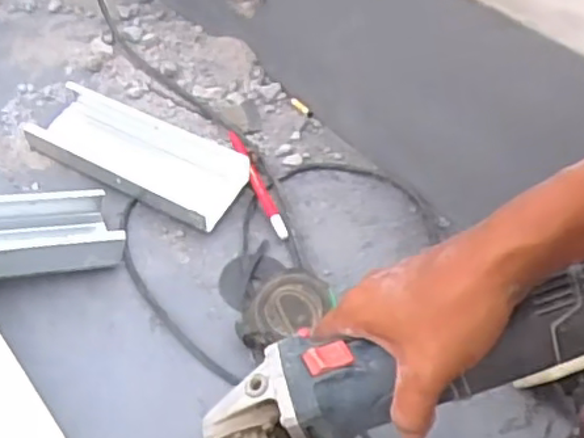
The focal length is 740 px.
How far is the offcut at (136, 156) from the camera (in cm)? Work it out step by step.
Edges: (26, 124), (223, 216)
Physical size ≈ 21.3 cm
Size in the image = √((223 − 26)² + (216 − 124)²) = 217 px
Distance = focal length × physical size / size in the image = 740 × 21.3 / 217 = 72.6 cm
